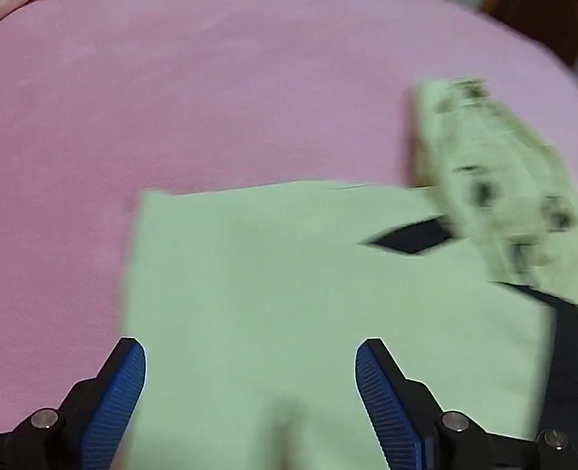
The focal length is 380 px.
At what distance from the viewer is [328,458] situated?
17.7cm

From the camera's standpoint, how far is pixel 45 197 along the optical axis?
0.245 meters

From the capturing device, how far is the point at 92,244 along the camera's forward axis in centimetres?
23.1

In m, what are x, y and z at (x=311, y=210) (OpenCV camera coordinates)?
(0.017, -0.019, 0.284)

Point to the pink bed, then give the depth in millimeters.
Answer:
(4,202), 233 millimeters

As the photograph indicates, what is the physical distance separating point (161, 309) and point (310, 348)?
90 mm

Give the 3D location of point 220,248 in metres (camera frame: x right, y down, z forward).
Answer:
(-0.045, 0.009, 0.245)

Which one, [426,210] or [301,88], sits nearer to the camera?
[426,210]

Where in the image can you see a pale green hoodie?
(279, 288)

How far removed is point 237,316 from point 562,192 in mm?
400

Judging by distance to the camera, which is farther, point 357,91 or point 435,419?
point 357,91

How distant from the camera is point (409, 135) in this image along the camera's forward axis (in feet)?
1.302

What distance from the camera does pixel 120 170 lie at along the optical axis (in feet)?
0.910

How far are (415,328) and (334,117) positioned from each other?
0.240 m

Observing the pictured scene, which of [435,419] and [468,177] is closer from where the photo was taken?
[435,419]

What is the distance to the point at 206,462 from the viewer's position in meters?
0.160

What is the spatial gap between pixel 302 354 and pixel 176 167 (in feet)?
0.584

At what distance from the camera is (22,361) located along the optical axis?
172mm

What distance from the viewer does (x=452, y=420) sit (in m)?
0.076
